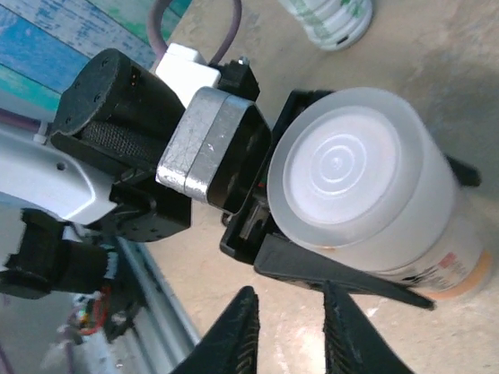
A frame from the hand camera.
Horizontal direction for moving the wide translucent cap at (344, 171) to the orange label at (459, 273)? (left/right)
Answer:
Right.
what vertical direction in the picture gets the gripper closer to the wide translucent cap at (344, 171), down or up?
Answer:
Up.
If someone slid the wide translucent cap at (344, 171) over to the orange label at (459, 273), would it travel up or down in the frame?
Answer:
Down.
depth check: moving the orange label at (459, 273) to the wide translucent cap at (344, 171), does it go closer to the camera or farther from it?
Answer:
Closer.
